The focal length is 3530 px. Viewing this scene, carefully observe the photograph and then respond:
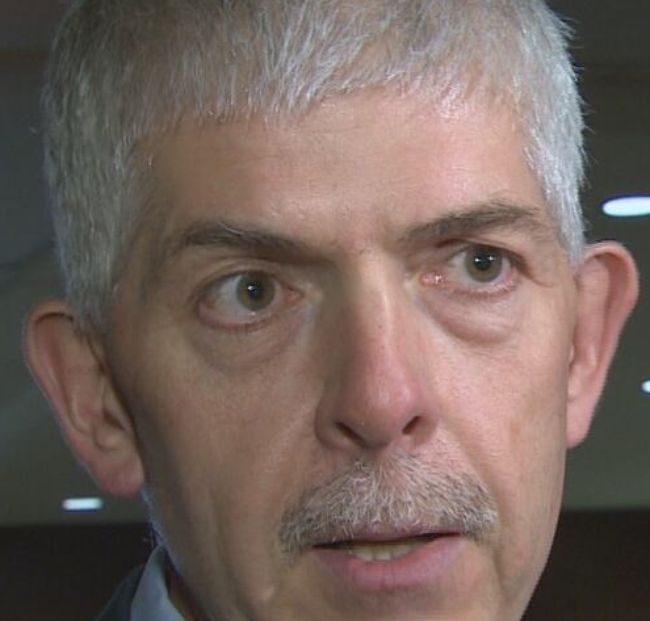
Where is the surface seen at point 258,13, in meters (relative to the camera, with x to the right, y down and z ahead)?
(-0.03, -0.14, 1.66)

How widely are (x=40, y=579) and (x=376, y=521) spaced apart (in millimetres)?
15225

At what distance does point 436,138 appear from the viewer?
163cm

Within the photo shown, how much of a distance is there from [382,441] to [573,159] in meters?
0.30

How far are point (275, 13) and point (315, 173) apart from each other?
0.34ft

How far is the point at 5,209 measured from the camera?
25.6 ft

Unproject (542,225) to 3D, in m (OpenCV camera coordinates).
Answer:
(0.11, -0.04, 1.73)

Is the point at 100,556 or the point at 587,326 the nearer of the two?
the point at 587,326

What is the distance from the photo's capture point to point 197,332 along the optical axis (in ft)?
5.45

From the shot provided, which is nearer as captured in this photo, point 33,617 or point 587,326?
point 587,326

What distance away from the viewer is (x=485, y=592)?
1.63m

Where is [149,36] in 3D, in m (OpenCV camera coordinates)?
(-0.08, -0.13, 1.70)

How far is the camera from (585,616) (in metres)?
17.4

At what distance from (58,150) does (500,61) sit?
0.79 feet

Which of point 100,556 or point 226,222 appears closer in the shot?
point 226,222

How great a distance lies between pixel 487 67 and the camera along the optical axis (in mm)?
1693

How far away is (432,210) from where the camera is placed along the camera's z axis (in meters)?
1.61

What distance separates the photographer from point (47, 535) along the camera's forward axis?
16780 millimetres

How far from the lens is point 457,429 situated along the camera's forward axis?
161cm

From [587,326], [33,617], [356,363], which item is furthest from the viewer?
[33,617]

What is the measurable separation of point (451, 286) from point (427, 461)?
0.10m

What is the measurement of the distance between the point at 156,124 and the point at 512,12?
20 cm

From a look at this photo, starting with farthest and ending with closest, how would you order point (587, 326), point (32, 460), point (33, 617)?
1. point (33, 617)
2. point (32, 460)
3. point (587, 326)
